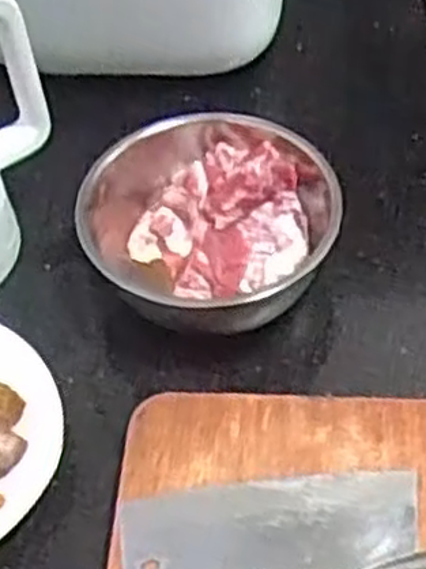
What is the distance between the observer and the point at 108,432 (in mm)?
700

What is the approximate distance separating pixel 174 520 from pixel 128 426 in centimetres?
8.0

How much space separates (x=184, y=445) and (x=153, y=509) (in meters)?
0.049

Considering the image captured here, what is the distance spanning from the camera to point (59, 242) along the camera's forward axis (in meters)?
0.813

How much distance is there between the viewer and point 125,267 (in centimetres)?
80.4

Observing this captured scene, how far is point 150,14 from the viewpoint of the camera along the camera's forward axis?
0.856m

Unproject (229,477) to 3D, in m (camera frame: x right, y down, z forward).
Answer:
(0.011, 0.127, 0.656)

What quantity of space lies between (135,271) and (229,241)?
8.7cm

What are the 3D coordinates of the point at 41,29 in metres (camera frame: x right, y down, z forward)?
(-0.155, -0.231, 0.866)

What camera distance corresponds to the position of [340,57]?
3.244 feet

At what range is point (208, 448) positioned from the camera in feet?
2.191

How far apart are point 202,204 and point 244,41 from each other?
212 mm

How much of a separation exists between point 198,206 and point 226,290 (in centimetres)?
7.5

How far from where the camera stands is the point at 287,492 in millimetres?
640

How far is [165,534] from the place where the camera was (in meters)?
0.630

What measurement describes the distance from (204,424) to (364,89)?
1.560 ft

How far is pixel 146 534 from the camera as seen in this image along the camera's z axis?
0.632 metres

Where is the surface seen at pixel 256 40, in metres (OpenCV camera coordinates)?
(0.041, -0.232, 0.905)
